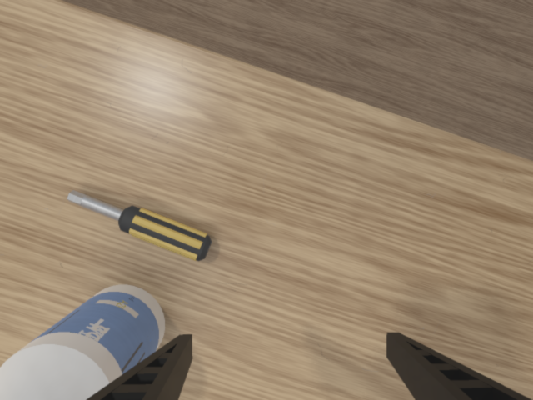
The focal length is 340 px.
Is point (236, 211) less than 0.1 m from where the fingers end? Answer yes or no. No.
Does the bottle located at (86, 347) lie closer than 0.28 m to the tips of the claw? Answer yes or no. Yes.
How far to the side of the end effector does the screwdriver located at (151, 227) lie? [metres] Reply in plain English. Something like 0.082 m left.
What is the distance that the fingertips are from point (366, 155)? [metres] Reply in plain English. About 0.166 m from point (366, 155).
